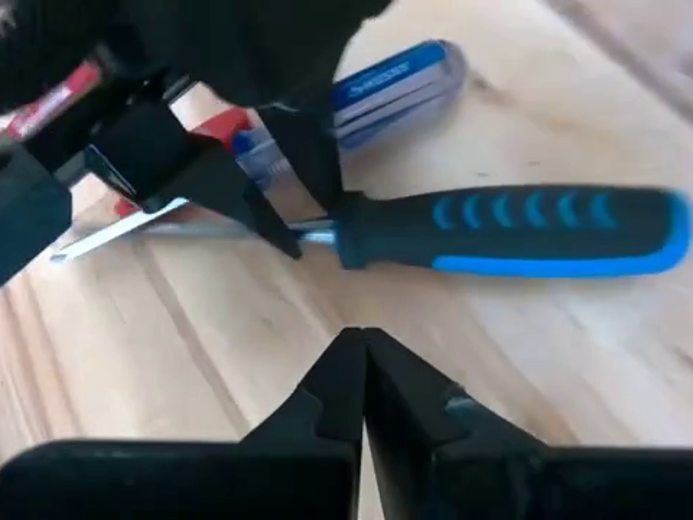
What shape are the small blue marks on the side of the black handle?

Curved, like crescents

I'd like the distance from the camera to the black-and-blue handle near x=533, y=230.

6.7 in

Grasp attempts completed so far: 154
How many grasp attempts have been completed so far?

So far, 154 grasp attempts have been completed.

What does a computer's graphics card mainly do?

It mainly produces the images that are shown on the screen.

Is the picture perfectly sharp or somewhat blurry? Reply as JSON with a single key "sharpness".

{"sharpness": "somewhat blurry"}

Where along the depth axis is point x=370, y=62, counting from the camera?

9.1 in

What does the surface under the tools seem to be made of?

It seems to be made of light-coloured wood.

